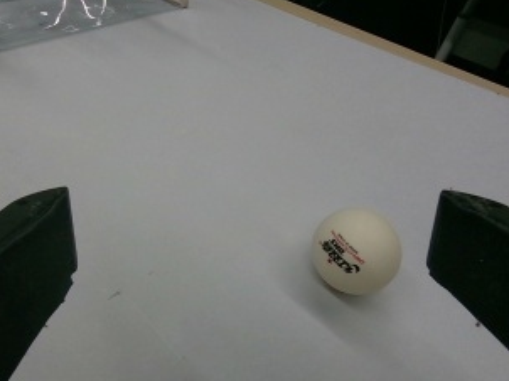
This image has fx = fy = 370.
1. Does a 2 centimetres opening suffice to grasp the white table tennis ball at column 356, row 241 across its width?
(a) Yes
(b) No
(b) No
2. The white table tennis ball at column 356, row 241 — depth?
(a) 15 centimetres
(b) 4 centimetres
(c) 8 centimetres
(a) 15 centimetres
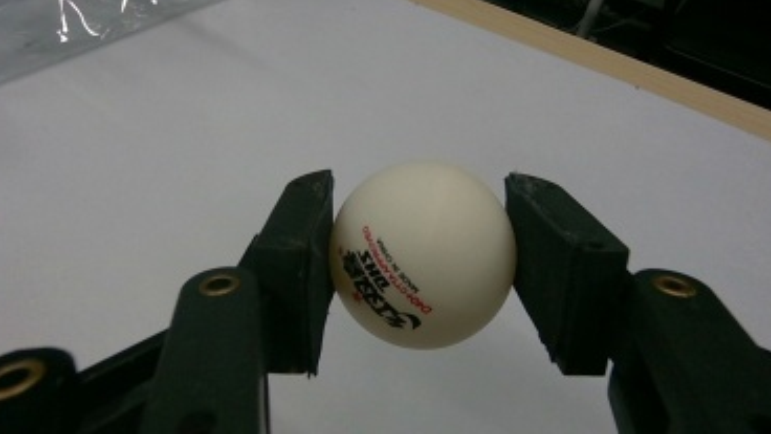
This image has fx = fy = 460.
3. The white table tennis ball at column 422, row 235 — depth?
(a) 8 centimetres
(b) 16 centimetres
(a) 8 centimetres
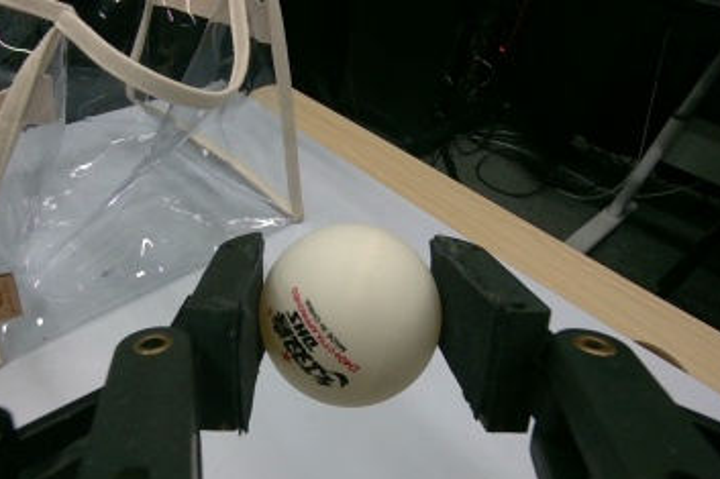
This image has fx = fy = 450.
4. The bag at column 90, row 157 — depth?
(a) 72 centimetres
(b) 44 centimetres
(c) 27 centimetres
(b) 44 centimetres
